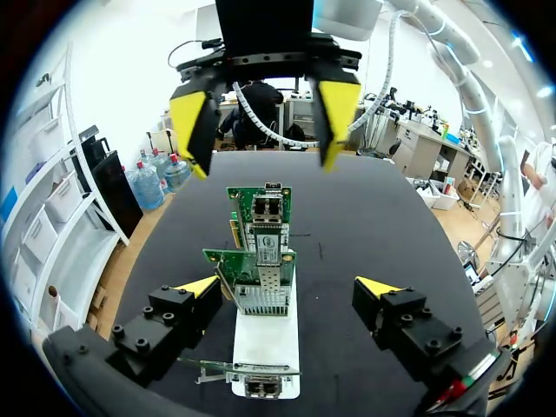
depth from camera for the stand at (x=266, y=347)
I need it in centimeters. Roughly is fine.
17 centimeters

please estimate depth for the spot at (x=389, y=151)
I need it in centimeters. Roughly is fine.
129 centimeters

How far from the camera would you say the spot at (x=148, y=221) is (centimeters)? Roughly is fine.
136 centimeters

